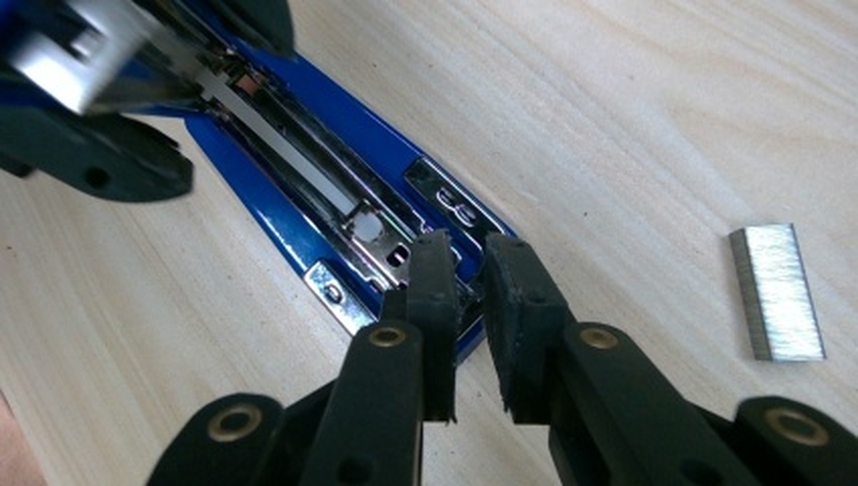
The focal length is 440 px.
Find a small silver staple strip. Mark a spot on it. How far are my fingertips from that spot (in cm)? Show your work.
Where the fingertips would meet: at (463, 268), depth ≈ 11.2 cm
Small silver staple strip: at (769, 268), depth ≈ 11.6 cm
Ahead = object depth - fingertip depth = 11.6 - 11.2 = 0.4 cm
Right of the fingertips ≈ 8.2 cm
Down from the fingertips ≈ 0.0 cm
Straight-line distance = √(ahead² + right² + down²) = √(0.4² + 8.2² + 0.0²) = 8.2 cm
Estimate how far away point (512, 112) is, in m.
0.15
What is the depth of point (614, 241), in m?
0.13
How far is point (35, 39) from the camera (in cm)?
6.1
